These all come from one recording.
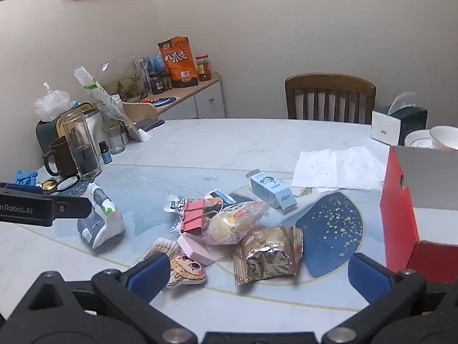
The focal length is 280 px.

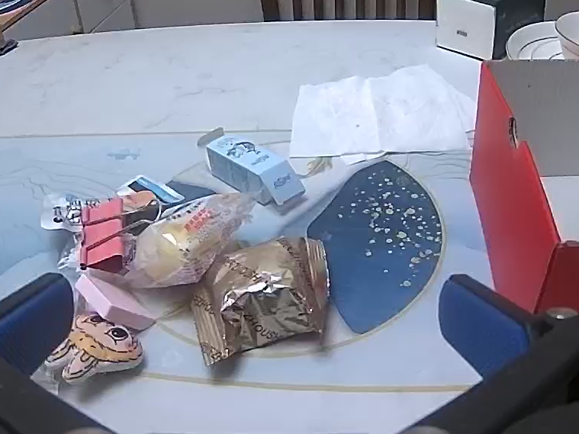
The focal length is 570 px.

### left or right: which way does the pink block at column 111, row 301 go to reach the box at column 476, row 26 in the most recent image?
Right

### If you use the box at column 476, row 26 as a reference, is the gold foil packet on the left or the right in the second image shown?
Left

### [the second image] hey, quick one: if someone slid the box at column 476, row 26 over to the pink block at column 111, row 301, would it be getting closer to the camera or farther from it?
Closer

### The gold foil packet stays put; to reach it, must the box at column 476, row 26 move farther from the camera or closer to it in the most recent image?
Closer

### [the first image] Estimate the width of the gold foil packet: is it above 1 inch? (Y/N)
Y

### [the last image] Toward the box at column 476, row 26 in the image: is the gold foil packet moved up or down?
Up

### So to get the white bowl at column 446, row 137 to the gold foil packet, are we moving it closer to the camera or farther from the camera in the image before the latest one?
Closer

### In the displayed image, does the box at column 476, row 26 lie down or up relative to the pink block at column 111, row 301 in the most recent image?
Up

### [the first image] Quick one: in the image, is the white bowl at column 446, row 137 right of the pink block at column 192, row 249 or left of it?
Right

